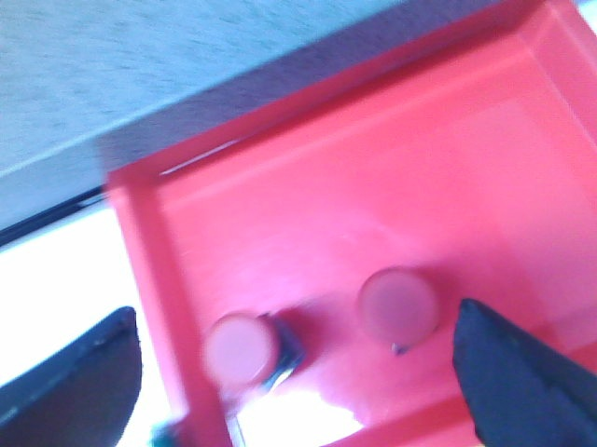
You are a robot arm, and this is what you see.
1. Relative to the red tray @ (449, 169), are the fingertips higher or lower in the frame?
The fingertips are lower in the frame.
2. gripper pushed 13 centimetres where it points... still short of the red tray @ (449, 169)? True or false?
true
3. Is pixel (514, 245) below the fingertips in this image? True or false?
False.
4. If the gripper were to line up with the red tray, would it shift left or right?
I'm going with right.
